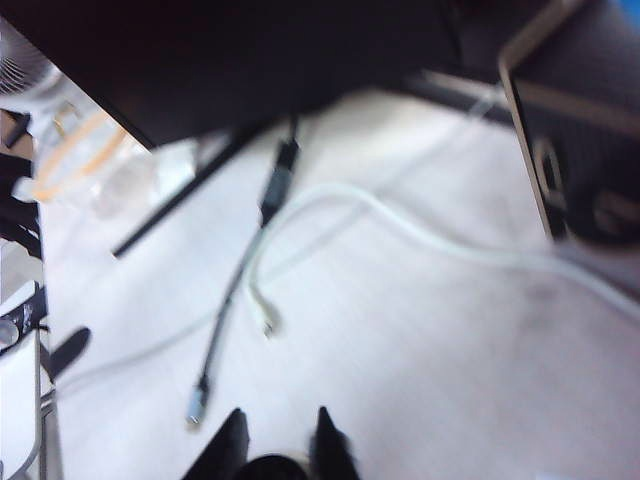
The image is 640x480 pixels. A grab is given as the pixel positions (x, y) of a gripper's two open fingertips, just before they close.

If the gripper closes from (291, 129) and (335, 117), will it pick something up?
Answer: No

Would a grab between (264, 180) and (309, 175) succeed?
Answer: Yes

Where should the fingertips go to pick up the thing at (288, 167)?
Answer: [[262, 180], [314, 170]]

